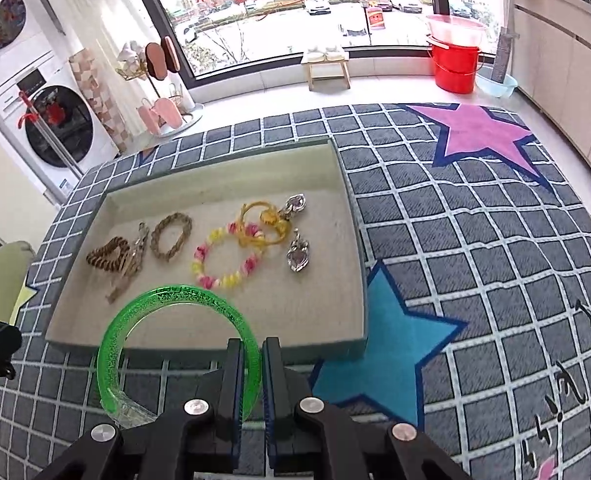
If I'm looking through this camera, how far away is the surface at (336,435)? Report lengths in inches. 2.5 inches
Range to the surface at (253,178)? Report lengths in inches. 12.5 inches
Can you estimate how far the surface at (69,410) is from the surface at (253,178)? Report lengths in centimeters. 30.5 centimeters
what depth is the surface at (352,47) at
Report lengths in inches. 63.8 inches
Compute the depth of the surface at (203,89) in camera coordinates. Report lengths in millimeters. 1829 millimeters
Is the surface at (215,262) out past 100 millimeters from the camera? Yep
